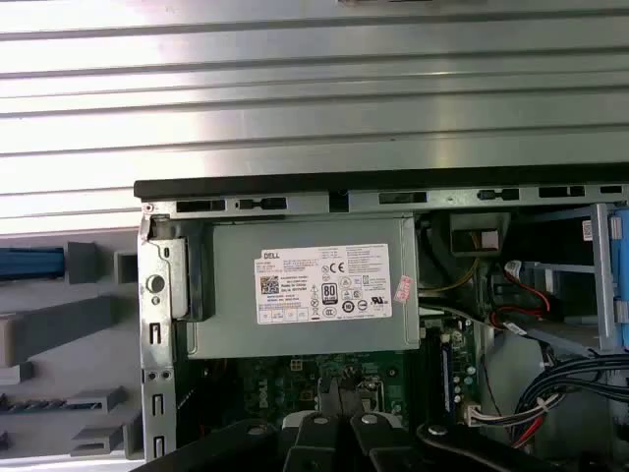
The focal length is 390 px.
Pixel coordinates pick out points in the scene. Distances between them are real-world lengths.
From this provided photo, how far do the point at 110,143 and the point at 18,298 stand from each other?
0.17 m

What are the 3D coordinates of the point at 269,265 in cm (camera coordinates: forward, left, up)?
(22.2, 2.6, -1.5)

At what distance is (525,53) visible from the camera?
1.280ft

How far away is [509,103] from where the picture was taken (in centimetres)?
38.9

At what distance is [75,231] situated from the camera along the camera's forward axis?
377 mm

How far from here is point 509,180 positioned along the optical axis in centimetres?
21.6

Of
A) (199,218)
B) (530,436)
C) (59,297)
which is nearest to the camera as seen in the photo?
(199,218)

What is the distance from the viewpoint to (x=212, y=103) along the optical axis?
38.3 cm

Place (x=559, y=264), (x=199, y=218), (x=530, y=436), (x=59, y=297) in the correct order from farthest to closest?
1. (x=59, y=297)
2. (x=530, y=436)
3. (x=559, y=264)
4. (x=199, y=218)

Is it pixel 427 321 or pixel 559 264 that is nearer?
pixel 559 264

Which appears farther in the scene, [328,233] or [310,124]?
[310,124]

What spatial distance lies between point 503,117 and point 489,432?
0.988ft

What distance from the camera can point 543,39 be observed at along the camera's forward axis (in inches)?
15.38

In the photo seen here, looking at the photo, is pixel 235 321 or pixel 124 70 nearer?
pixel 235 321

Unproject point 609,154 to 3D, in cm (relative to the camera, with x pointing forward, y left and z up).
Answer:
(38.8, -29.8, 8.6)

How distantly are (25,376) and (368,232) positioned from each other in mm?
355

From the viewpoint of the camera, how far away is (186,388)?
9.19 inches

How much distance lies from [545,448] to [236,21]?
0.52 m

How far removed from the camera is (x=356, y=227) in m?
0.22

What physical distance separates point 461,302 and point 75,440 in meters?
0.37

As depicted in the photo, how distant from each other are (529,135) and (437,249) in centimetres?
15.1

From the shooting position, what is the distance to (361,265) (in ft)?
0.73

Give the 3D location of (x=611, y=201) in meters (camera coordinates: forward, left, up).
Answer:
(0.221, -0.170, 0.022)
